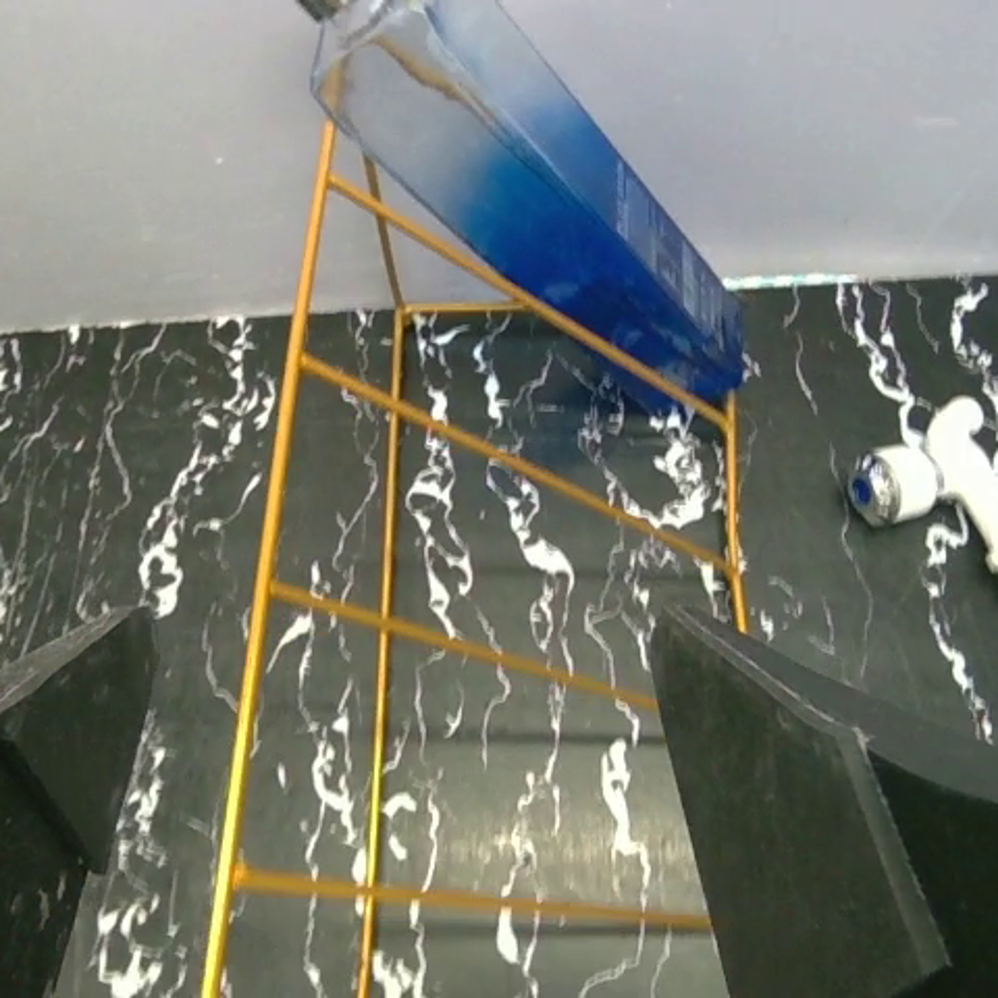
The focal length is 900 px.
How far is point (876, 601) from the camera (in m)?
0.466
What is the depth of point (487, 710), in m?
0.464
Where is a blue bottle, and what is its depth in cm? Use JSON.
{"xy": [439, 88], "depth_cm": 33.9}
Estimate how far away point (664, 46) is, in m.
0.427
